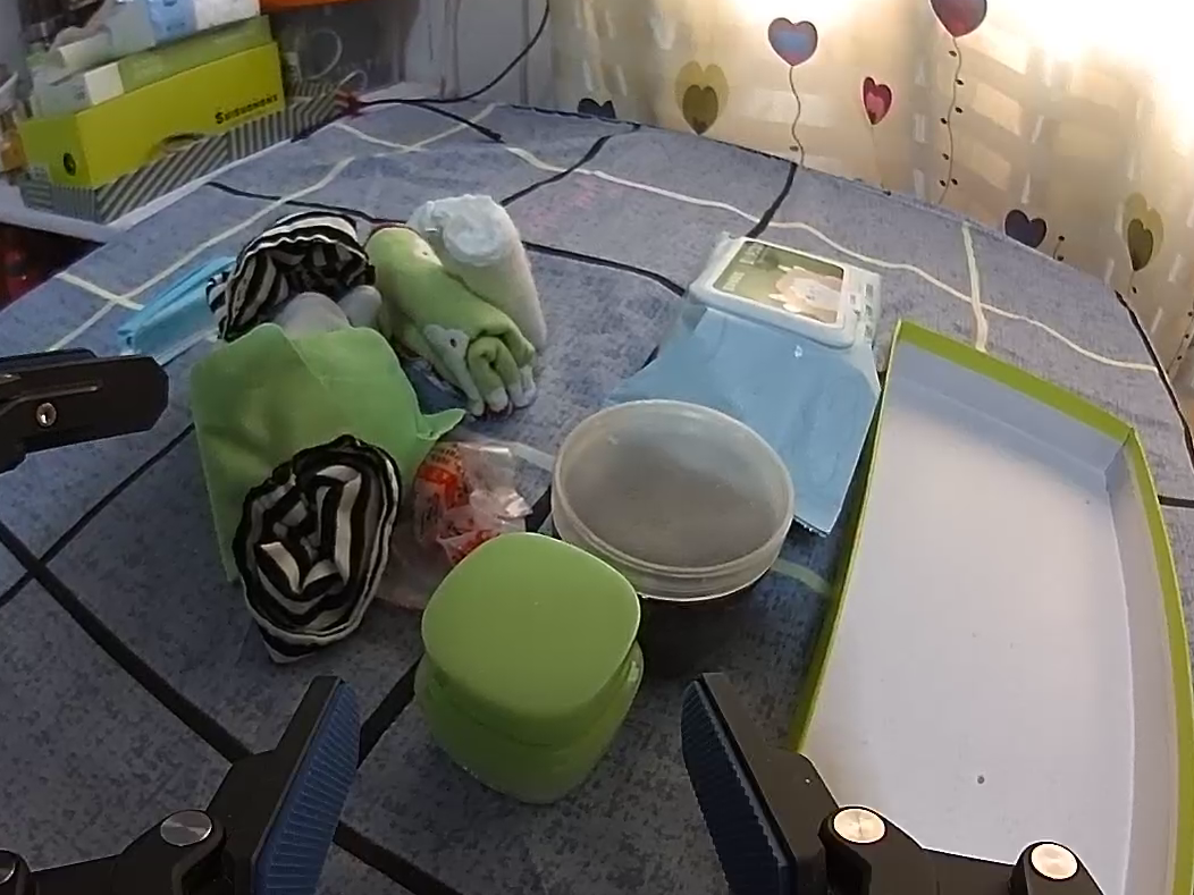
If a scanner moves across this frame right to left, which of the striped black-and-white roll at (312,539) or the green lid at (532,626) gets scanned earlier?
A: the green lid B: the striped black-and-white roll
-> A
If I drag the striped black-and-white roll straight toward the green lid, which way does it move in the image, left or right?
A: right B: left
-> A
